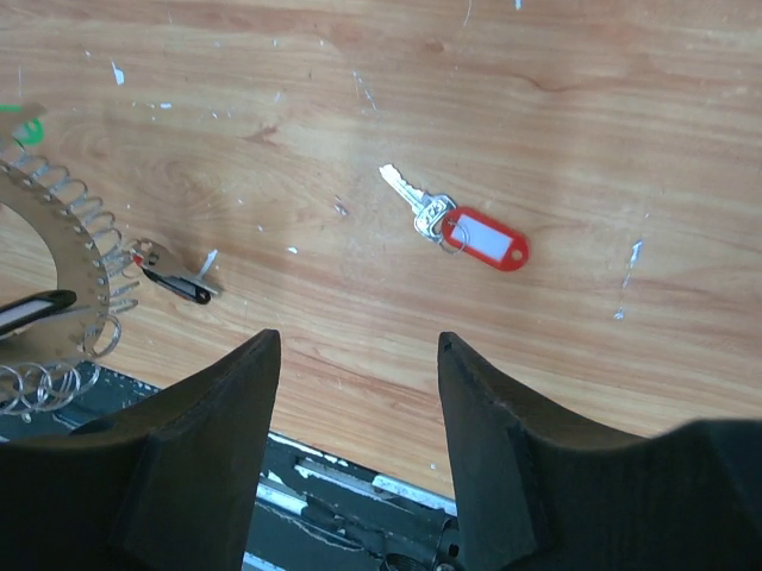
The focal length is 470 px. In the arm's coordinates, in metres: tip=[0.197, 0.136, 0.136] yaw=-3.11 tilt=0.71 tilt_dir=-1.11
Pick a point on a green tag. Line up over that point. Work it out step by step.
Green tag: at (32, 133)
Where the gripper would land: (439, 270)
Gap right in the image ~ -0.305 m
Gap up in the image ~ 0.081 m
Image right, in the arm's axes = (cos(yaw), sin(yaw)) = (cos(-3.11), sin(-3.11)) = (-1.000, -0.032)
Image up, in the arm's axes = (-sin(yaw), cos(yaw)) = (0.032, -1.000)
Move = gap right * image right + gap up * image up = -0.305 * (-1.000, -0.032) + 0.081 * (0.032, -1.000) = (0.308, -0.071) m
New position = tip + move = (0.197, 0.136) + (0.308, -0.071) = (0.505, 0.065) m
Distance to move = sqrt(0.308**2 + (-0.071)**2) = 0.316 m
Lined up before the move (within 0.02 m)? 0.316 >= 0.02, so no
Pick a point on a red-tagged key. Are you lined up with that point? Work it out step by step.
Red-tagged key: at (469, 231)
Where the gripper would land: (439, 270)
Gap right in the image ~ 0.017 m
Gap up in the image ~ 0.023 m
Image right, in the arm's axes = (cos(yaw), sin(yaw)) = (cos(-3.11), sin(-3.11)) = (-1.000, -0.032)
Image up, in the arm's axes = (-sin(yaw), cos(yaw)) = (0.032, -1.000)
Move = gap right * image right + gap up * image up = 0.017 * (-1.000, -0.032) + 0.023 * (0.032, -1.000) = (-0.016, -0.024) m
New position = tip + move = (0.197, 0.136) + (-0.016, -0.024) = (0.181, 0.112) m
Distance to move = sqrt((-0.016)**2 + (-0.024)**2) = 0.029 m
Lined up (within 0.02 m)? 0.029 >= 0.02, so no
